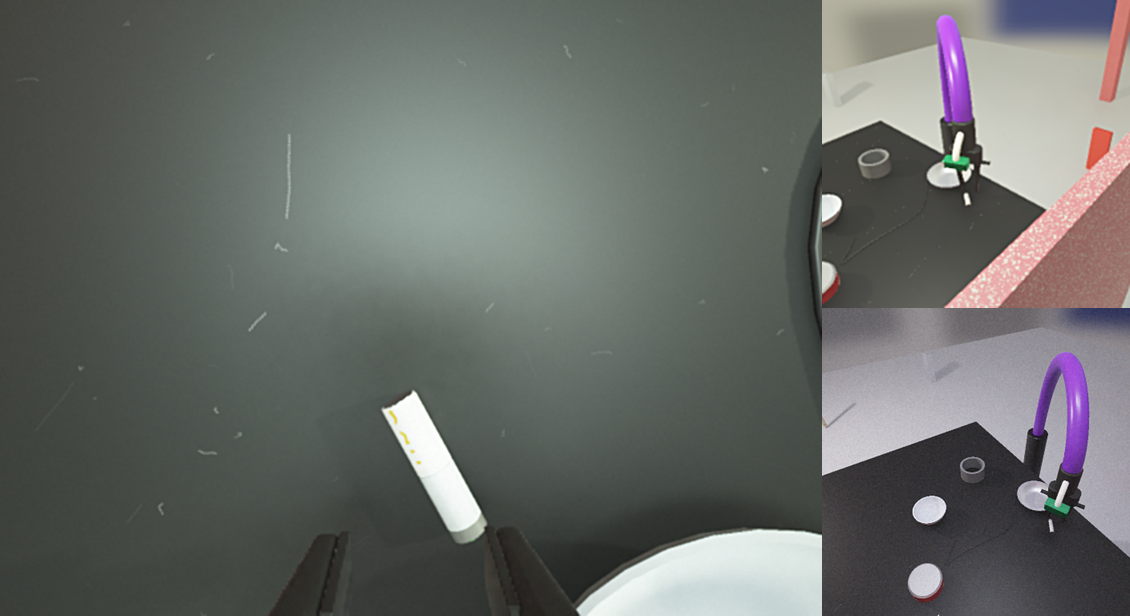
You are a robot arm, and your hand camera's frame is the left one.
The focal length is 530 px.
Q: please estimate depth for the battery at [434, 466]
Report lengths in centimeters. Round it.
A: Maybe 14cm.
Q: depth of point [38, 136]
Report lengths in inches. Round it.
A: I'd say 6in.
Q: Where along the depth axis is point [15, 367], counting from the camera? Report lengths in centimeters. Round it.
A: Its depth is about 15cm.
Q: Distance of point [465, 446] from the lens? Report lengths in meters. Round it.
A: 0.16m, roughly.
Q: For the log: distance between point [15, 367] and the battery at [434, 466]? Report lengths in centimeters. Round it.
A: 12cm
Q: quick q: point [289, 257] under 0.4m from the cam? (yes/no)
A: Yes
